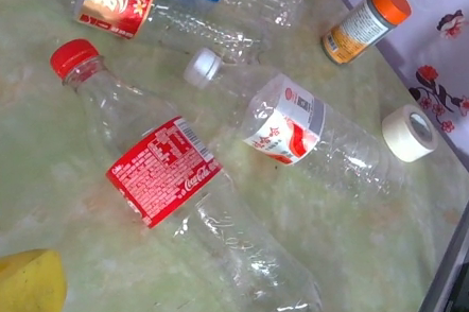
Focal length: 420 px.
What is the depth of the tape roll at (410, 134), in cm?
51.9
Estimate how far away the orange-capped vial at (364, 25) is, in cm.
51.7
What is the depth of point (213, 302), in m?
0.286
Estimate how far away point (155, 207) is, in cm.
25.0
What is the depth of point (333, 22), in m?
0.609
